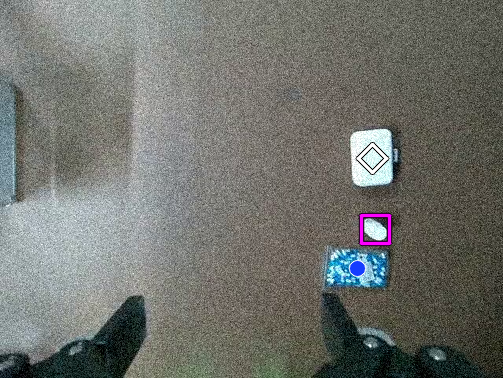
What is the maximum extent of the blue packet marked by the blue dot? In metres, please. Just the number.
0.143
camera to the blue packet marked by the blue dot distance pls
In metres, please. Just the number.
0.647
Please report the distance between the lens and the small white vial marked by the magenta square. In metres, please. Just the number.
0.596
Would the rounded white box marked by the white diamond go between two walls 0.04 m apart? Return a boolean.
False
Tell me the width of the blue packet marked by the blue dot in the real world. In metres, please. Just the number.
0.086
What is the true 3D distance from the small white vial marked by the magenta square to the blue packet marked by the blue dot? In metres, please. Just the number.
0.104
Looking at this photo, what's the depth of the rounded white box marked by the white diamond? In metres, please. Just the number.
0.590
